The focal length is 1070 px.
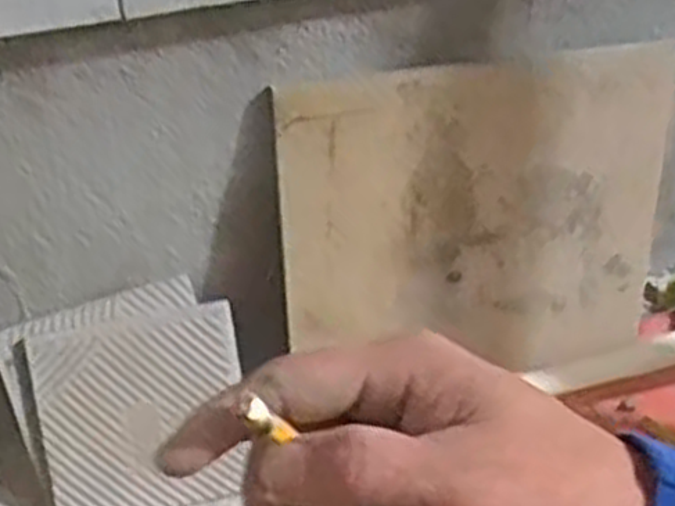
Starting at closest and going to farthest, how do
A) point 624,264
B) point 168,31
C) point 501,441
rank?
point 501,441 < point 168,31 < point 624,264

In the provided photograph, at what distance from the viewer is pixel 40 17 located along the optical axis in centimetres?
61.4

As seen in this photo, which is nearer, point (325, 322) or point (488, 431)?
point (488, 431)

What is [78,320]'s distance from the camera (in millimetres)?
776

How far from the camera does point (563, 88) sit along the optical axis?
2.428ft

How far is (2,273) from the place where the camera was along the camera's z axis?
0.74 meters

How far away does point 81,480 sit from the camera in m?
0.80

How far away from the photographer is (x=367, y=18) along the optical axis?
0.70 metres

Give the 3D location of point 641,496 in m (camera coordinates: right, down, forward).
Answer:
(0.085, 0.068, 0.300)

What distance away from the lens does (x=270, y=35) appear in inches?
27.24

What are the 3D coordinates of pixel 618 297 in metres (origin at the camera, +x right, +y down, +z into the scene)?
(0.237, 0.037, 0.895)

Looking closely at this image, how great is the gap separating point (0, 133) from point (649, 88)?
1.499ft

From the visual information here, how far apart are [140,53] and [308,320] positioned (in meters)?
0.25

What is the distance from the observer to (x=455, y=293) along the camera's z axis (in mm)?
833

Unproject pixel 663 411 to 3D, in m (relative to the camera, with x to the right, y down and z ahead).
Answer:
(0.266, 0.129, 0.871)

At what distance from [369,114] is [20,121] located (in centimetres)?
23.2

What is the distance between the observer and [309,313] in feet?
2.64

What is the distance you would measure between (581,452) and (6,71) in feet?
1.52

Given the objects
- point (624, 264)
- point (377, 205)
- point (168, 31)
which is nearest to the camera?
point (168, 31)

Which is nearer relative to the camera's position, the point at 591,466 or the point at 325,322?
the point at 591,466

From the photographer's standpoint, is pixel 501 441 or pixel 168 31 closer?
pixel 501 441

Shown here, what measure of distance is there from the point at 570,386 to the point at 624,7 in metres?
0.29

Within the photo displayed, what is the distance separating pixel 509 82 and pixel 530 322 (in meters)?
0.23
